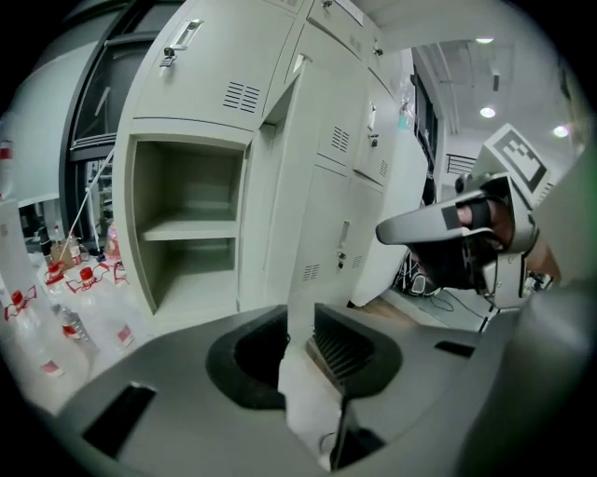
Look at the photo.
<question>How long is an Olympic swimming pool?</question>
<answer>An Olympic swimming pool is 50 metres long.</answer>
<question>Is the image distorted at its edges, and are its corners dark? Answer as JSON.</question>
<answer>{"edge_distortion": true, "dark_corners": true}</answer>
<question>Quick one: the surface at (419, 195) or the door panel at (313, 185), which is farther out from the camera?</question>
<answer>I'd go with the surface at (419, 195).</answer>
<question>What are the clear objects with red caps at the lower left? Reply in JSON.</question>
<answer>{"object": "plastic bottles"}</answer>
<question>What margin of depth does the surface at (400, 272) have over the surface at (242, 143)?</question>
<answer>It's 69.9 cm deeper.</answer>
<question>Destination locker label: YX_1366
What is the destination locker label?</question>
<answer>YX_1366</answer>
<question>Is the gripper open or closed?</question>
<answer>Partly open, around a door edge</answer>
<question>Please report the distance between the lens and the surface at (331, 159).</question>
<answer>38.0 cm.</answer>
